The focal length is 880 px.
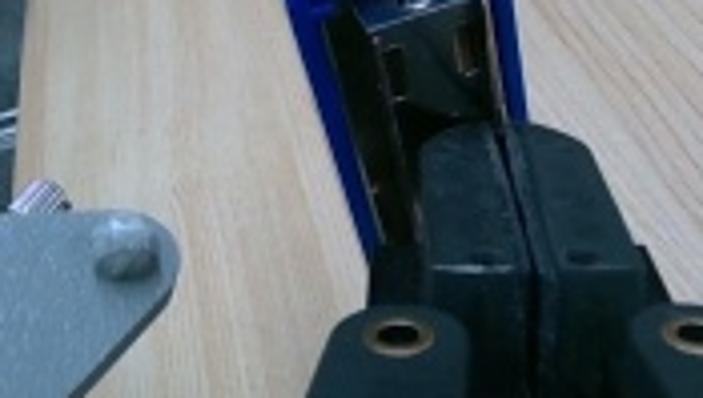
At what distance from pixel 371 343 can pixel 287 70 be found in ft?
0.78

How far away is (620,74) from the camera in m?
0.27

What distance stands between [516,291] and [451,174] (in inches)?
0.84

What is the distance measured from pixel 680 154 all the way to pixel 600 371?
0.580 feet

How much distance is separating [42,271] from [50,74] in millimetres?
273

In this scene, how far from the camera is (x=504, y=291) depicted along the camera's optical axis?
80mm

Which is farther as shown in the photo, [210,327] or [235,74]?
[235,74]

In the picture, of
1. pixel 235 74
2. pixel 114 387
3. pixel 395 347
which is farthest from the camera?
pixel 235 74

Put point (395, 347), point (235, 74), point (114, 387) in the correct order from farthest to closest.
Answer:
point (235, 74) > point (114, 387) > point (395, 347)

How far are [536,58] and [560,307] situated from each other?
0.699 feet

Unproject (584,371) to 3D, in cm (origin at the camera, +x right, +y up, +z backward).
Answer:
(2.2, -1.6, -8.0)

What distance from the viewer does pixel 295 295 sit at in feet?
0.77

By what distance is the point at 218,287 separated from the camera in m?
0.24

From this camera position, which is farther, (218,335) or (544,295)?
(218,335)

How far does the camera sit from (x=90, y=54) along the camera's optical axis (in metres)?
0.33

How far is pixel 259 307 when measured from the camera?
0.772 ft

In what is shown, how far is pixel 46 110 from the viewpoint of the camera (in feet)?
1.03

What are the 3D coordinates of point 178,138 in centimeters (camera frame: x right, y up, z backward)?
(-5.6, 2.0, -29.0)

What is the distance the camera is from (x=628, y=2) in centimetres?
29.0

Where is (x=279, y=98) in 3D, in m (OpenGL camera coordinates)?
(-0.024, 0.034, -0.293)

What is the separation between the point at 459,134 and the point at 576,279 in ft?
0.13

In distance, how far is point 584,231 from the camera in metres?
0.09

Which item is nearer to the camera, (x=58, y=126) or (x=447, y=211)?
(x=447, y=211)
